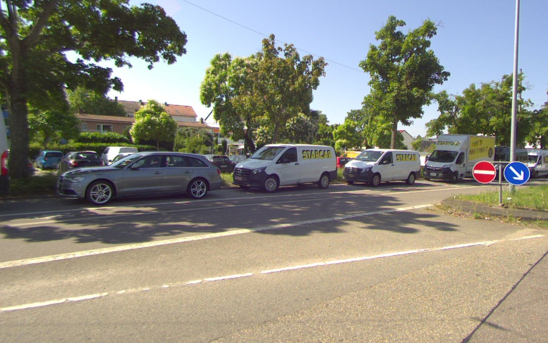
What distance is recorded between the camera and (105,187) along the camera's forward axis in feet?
34.6

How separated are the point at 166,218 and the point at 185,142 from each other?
43990mm

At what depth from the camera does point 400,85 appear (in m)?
21.8

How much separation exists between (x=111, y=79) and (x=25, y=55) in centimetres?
300

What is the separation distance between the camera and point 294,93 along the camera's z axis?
55.9 ft

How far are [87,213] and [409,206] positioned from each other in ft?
27.2

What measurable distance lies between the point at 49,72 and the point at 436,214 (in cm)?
1207

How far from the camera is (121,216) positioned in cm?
823

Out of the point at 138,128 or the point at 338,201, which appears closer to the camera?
the point at 338,201

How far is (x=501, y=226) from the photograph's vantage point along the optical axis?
7.77 meters

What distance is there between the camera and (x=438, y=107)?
28831 millimetres

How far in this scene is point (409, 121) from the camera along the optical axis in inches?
993

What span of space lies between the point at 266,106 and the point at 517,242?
42.7 feet

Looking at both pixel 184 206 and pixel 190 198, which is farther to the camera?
pixel 190 198

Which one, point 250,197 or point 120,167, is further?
point 250,197

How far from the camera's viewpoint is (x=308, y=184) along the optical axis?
17.1m

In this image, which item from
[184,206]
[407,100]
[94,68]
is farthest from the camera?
[407,100]

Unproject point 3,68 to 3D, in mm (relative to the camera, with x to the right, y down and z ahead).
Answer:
(-8844, -3266, 12345)

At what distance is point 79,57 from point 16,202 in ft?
19.2

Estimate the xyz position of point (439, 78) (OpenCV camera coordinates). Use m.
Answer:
(10.81, -5.81, 23.19)

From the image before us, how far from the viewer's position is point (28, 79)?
11301 millimetres

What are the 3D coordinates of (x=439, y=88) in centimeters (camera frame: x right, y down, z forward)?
(1311, -631, 2810)

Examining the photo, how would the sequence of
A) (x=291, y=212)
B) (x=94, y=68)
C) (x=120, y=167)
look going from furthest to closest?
(x=94, y=68) → (x=120, y=167) → (x=291, y=212)
